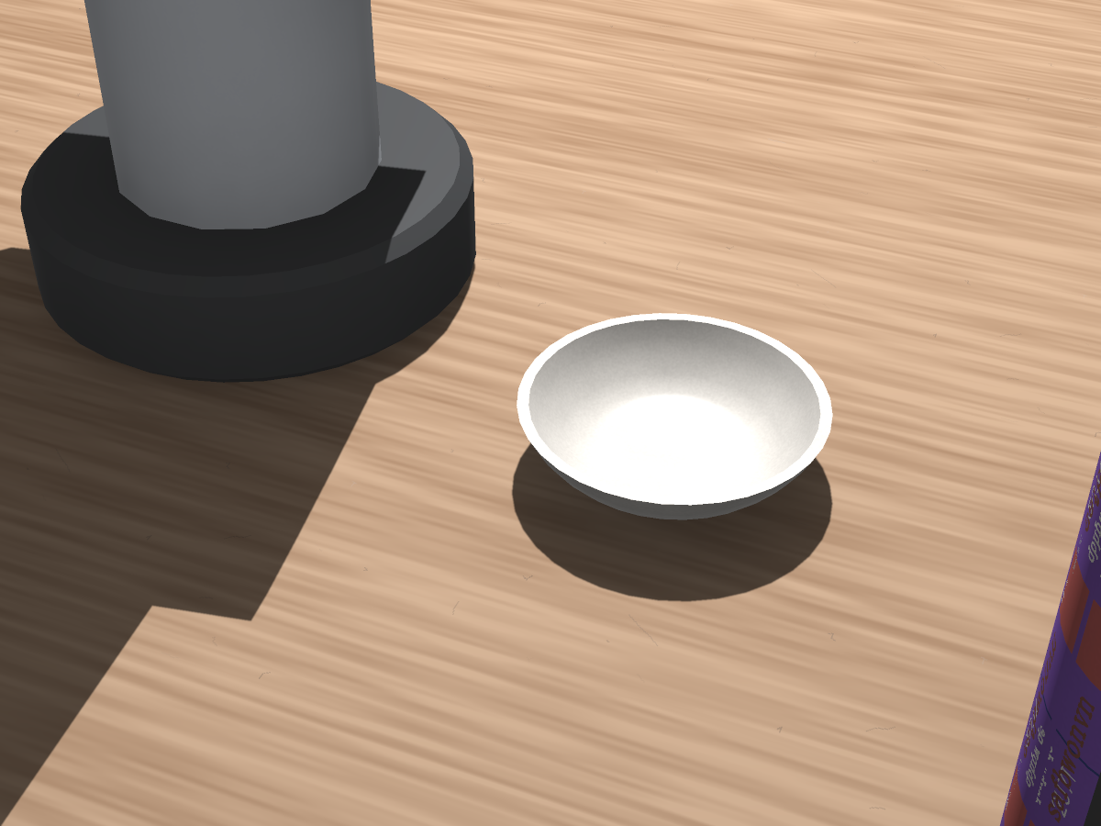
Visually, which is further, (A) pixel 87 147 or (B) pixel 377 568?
(A) pixel 87 147

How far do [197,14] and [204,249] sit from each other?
0.211ft

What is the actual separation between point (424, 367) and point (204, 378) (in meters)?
0.061

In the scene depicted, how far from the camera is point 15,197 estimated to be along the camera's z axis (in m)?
0.533

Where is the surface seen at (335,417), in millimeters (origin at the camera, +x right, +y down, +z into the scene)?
(-58, 1, 441)

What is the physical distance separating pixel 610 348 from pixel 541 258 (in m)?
0.074

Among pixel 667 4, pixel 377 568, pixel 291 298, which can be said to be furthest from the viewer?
pixel 667 4

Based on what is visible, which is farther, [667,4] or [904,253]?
[667,4]

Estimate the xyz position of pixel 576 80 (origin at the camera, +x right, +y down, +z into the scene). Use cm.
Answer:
(1.0, -12.3, 60.1)

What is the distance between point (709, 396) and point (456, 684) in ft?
0.389

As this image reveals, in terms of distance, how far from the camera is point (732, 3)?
2.153 feet

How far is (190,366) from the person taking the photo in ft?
1.462

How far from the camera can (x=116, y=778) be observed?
342 mm

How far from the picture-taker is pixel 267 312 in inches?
17.14

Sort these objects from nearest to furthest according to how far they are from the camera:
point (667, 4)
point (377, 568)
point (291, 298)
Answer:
point (377, 568) → point (291, 298) → point (667, 4)

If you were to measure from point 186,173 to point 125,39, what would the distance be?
0.127ft

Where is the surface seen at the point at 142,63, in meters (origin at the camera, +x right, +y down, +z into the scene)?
(-0.107, -0.091, 0.425)

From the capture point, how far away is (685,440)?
0.426m

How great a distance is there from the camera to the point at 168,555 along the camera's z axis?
397 mm

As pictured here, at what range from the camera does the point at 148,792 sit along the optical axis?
0.339 meters

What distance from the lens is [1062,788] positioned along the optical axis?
28.5cm
